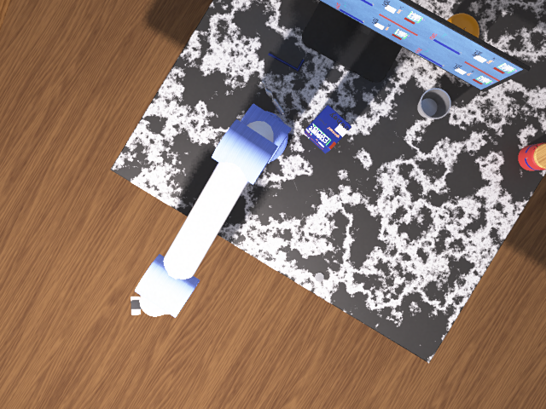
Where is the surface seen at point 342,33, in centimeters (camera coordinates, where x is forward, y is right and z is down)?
(228.8, 16.2, -39.9)

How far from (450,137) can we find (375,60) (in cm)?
25.2

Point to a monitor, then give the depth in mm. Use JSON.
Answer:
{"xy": [408, 32], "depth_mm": 1997}

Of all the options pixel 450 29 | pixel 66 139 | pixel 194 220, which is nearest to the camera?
pixel 450 29

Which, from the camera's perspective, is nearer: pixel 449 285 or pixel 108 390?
pixel 449 285

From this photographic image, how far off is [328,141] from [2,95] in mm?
1349

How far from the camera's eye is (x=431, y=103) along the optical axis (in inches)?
90.42

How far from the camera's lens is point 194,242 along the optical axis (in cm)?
196.7

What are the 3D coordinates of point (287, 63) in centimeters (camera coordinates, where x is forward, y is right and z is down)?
(229.4, 3.3, -33.0)

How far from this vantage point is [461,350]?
3.031 m

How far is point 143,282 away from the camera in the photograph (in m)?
1.972

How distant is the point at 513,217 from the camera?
7.561ft

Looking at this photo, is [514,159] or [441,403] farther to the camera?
[441,403]

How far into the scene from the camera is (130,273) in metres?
3.028

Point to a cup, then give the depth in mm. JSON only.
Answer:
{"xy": [434, 104], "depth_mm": 2297}

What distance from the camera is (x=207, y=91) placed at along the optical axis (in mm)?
2300

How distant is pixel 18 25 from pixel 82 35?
0.199 meters

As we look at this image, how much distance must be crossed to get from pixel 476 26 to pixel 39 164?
1.450m

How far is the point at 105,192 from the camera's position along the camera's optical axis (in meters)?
3.024
